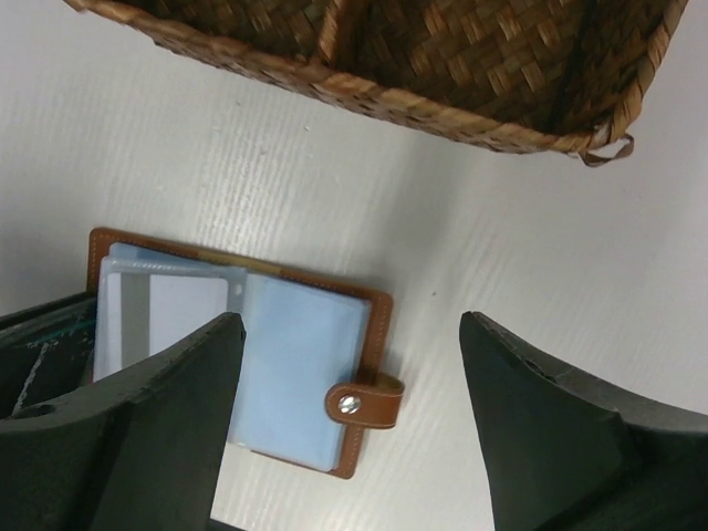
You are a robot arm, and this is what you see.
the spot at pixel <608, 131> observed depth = 6 inches
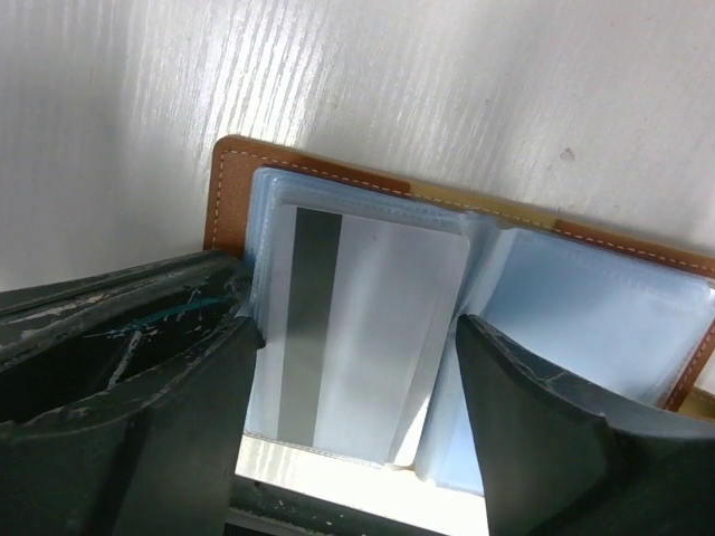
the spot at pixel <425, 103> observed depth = 5 inches
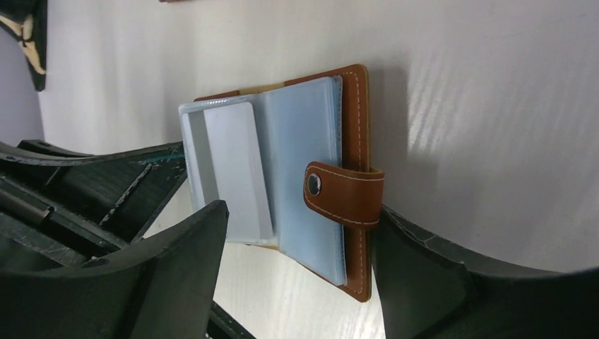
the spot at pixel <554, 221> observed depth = 4 inches
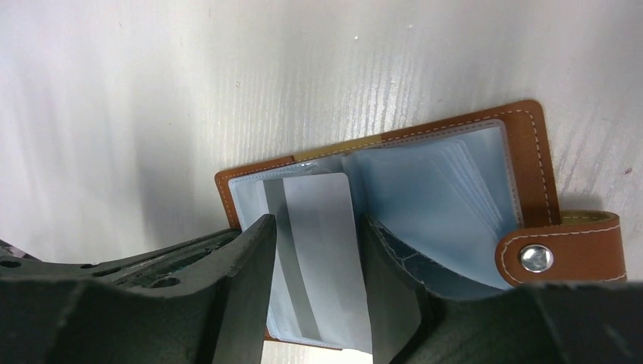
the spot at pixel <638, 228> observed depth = 4 inches
